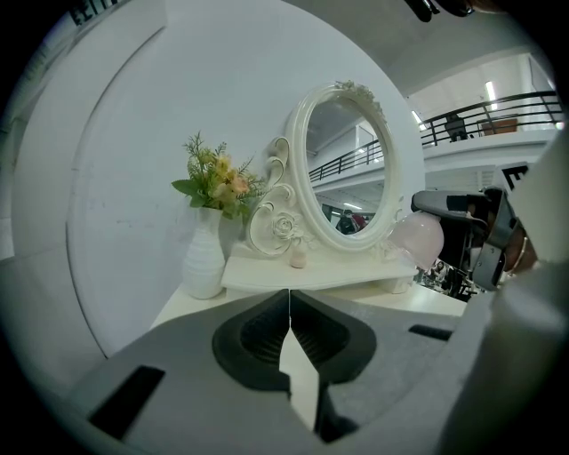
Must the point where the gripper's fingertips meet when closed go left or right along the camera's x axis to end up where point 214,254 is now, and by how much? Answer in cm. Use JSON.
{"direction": "left", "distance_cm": 15.8}

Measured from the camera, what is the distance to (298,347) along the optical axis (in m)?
0.180

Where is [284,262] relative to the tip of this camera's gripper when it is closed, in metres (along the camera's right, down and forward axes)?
(-0.011, 0.041, 0.227)

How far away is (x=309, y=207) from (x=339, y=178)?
0.715 ft

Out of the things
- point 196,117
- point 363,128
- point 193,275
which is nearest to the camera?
point 193,275

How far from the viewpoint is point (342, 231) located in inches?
17.42

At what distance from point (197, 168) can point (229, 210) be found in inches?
4.30

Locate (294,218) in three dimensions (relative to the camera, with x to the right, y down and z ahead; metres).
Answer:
(0.023, -0.020, 0.350)

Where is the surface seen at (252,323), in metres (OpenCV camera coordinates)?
(-0.018, 0.051, 0.061)

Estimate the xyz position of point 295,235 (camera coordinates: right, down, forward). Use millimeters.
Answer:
(26, 24, 357)

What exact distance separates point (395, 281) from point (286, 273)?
1.385ft

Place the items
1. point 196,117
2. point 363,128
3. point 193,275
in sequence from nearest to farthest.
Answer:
point 193,275, point 196,117, point 363,128

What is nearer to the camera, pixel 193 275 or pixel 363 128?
pixel 193 275

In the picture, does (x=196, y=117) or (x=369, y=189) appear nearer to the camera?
(x=196, y=117)

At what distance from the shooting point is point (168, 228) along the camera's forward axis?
280 mm

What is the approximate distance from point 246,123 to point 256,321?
43.7cm

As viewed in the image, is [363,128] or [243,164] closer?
[243,164]

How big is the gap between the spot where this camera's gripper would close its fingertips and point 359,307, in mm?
55

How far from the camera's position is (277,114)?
33.7 cm

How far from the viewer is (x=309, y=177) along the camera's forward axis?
0.376 meters

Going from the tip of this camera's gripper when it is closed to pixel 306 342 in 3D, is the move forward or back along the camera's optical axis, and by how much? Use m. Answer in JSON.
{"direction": "back", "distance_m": 0.028}

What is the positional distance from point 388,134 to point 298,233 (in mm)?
620

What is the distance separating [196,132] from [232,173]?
216 millimetres

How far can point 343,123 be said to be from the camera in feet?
1.430

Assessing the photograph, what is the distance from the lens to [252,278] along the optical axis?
0.229 metres

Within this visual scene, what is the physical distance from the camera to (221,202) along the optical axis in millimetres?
259

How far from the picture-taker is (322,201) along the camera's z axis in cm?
41.6
